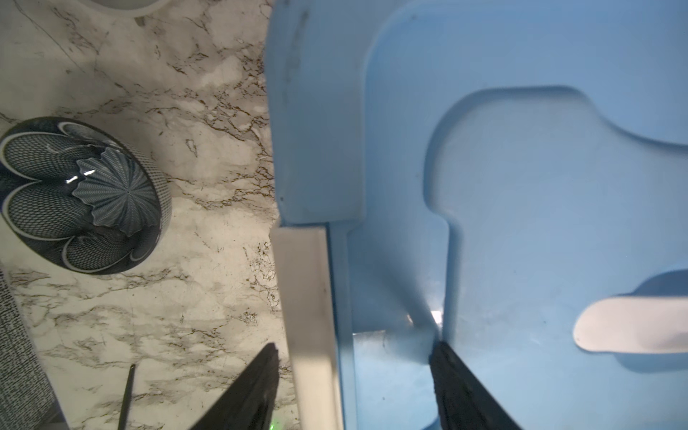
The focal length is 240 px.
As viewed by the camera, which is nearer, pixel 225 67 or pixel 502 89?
pixel 502 89

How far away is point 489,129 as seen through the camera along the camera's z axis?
0.230ft

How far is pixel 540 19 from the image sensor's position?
2.54 inches

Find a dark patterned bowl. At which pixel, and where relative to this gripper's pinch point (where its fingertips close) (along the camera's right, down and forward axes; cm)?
(81, 194), offset (-24.3, -7.4, 12.0)

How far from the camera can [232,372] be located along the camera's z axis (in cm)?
30.6

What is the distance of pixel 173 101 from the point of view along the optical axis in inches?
8.61

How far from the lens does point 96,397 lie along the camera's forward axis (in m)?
0.30

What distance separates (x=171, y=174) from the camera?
0.24 m

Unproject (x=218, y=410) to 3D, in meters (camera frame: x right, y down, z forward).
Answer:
(-0.037, 0.047, 0.064)

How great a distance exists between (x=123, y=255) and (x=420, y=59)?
271 millimetres

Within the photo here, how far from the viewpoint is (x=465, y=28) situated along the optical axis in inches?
2.50

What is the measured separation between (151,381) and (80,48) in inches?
13.41

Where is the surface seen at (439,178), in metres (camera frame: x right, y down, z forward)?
(0.026, -0.012, 0.072)

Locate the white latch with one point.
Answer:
[305,297]

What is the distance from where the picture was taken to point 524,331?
0.09m

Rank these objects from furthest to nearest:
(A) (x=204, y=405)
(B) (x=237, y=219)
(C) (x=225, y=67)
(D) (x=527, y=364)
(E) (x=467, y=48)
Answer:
(A) (x=204, y=405) > (B) (x=237, y=219) > (C) (x=225, y=67) > (D) (x=527, y=364) > (E) (x=467, y=48)

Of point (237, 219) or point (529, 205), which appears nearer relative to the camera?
point (529, 205)

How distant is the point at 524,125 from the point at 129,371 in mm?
443

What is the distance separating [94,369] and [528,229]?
1.508 feet
